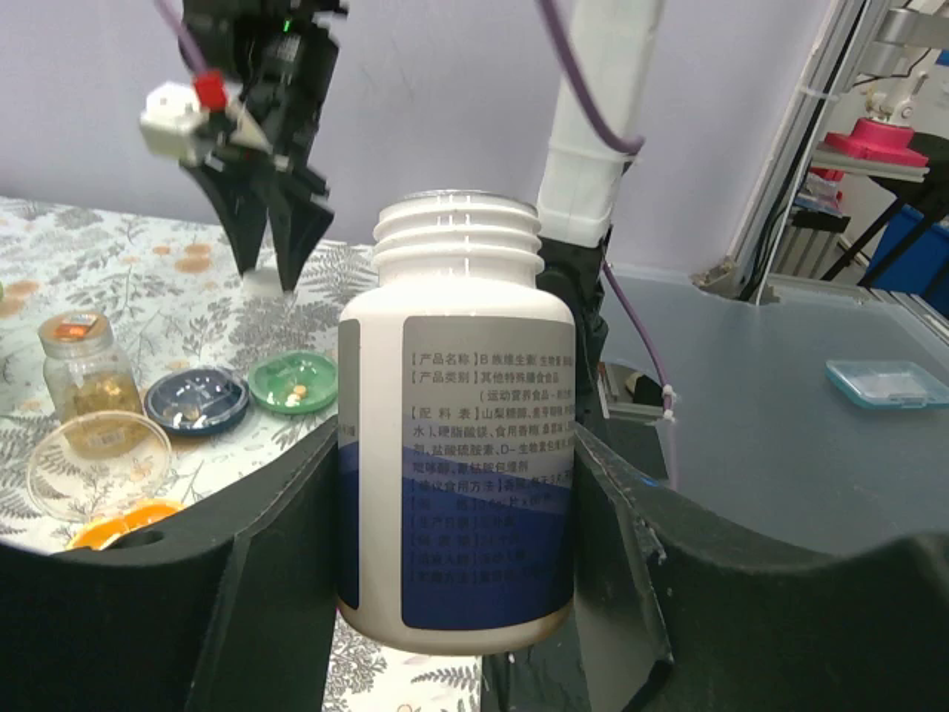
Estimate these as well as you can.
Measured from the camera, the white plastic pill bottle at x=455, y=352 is 10.2 cm away.
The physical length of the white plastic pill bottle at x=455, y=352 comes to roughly 8.3 cm.
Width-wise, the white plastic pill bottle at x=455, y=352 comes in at 4.5 cm.
